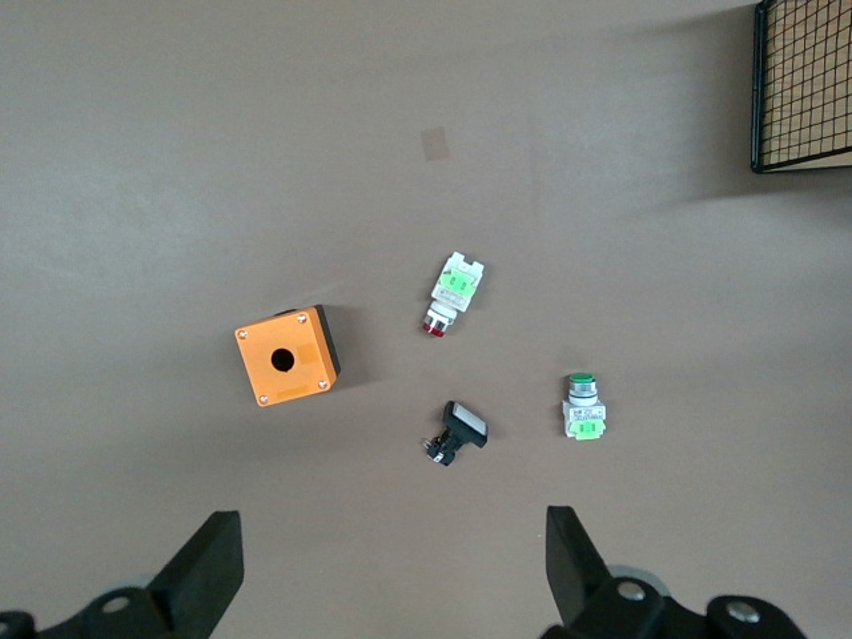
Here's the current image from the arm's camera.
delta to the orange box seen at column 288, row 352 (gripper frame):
left by 0.125 metres / up by 0.008 metres / forward by 0.327 metres
